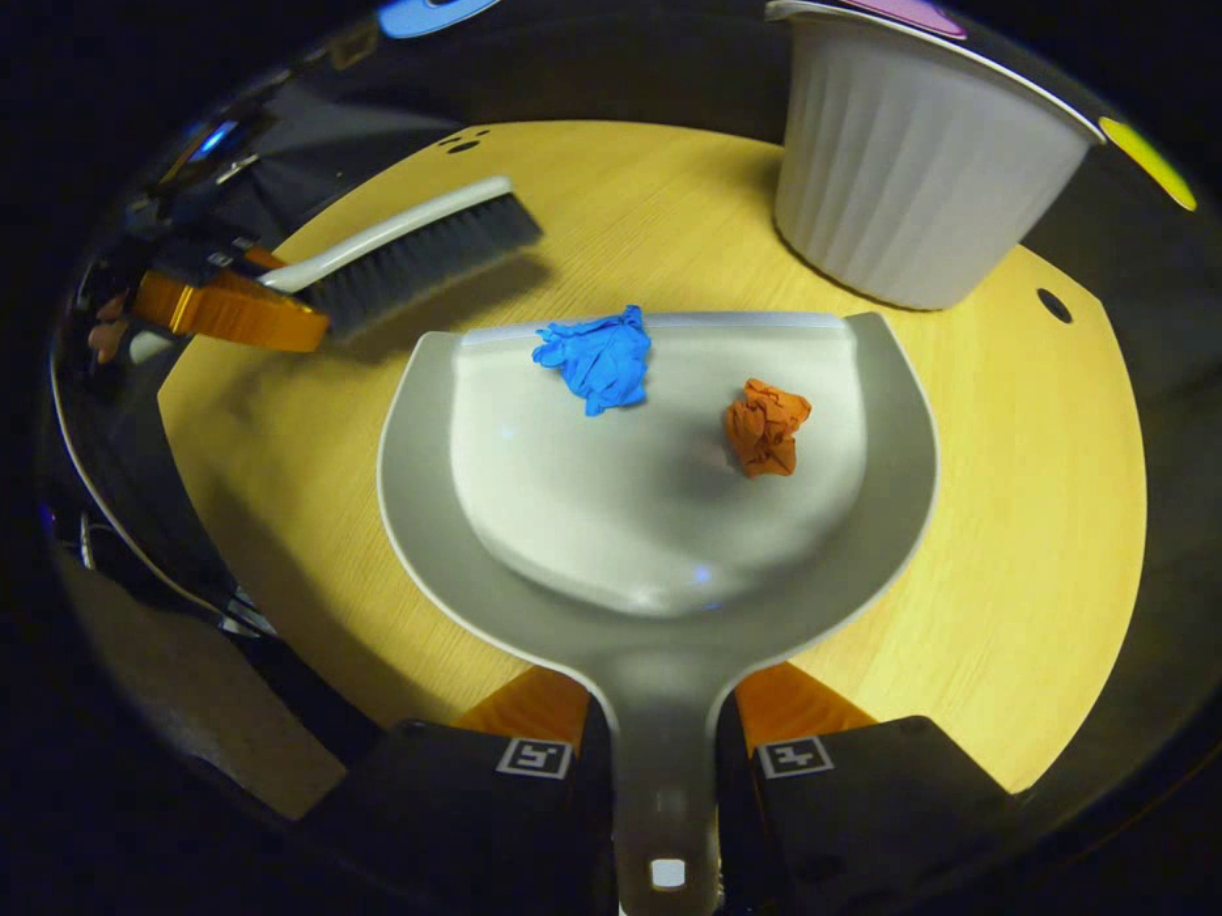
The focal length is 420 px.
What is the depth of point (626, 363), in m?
0.156
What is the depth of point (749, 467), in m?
0.157
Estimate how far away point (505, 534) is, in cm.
15.4
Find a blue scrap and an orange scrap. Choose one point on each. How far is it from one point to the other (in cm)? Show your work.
Blue scrap: at (598, 351), depth ≈ 15.4 cm
Orange scrap: at (760, 420), depth ≈ 15.7 cm
Gap in the image plane ≈ 6.9 cm
Depth gap = 15.7 - 15.4 = 0.3 cm
Straight-line distance = √(gap in the image plane² + depth gap²) = √(6.9² + 0.3²) = 6.9 cm
